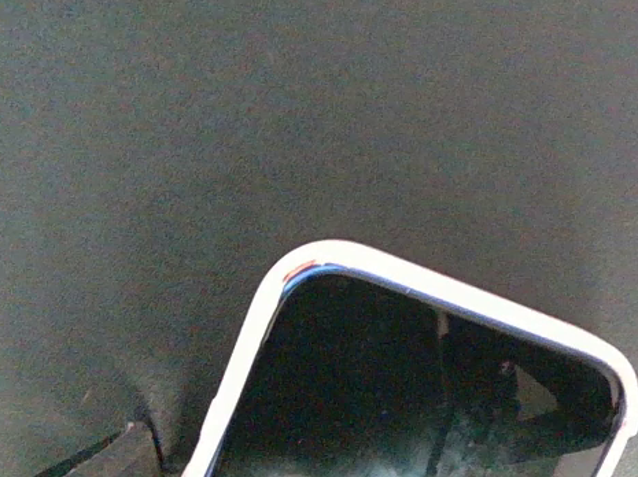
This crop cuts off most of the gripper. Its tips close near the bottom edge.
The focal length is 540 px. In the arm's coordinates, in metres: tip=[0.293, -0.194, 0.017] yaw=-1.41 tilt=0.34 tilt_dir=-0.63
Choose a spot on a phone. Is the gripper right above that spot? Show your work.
Phone: pixel (413, 422)
Where the gripper would land: (399, 451)
Offset right in the image ≈ 0.003 m
Offset up in the image ≈ 0.005 m
Image right, in the arm's axes = (cos(yaw), sin(yaw)) = (cos(-1.41), sin(-1.41)) = (0.160, -0.987)
Image up, in the arm's axes = (-sin(yaw), cos(yaw)) = (0.987, 0.160)
Move = offset right * image right + offset up * image up = 0.003 * (0.160, -0.987) + 0.005 * (0.987, 0.160) = (0.005, -0.002) m
Goal = tip + move = (0.293, -0.194) + (0.005, -0.002) = (0.298, -0.196) m
Length of the move = sqrt(0.005^2 + (-0.002)^2) = 0.005 m
Lined up (within 0.02 m)? 0.005 < 0.02, so yes
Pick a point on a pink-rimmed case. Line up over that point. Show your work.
Pink-rimmed case: pixel (434, 285)
Where the gripper would land: (399, 451)
Offset right in the image ≈ 0.007 m
Offset up in the image ≈ 0.030 m
Image right, in the arm's axes = (cos(yaw), sin(yaw)) = (cos(-1.41), sin(-1.41)) = (0.160, -0.987)
Image up, in the arm's axes = (-sin(yaw), cos(yaw)) = (0.987, 0.160)
Move = offset right * image right + offset up * image up = 0.007 * (0.160, -0.987) + 0.030 * (0.987, 0.160) = (0.031, -0.002) m
Goal = tip + move = (0.293, -0.194) + (0.031, -0.002) = (0.324, -0.196) m
Length of the move = sqrt(0.031^2 + (-0.002)^2) = 0.031 m
Lined up before moving (within 0.02 m)? 0.031 >= 0.02, so no
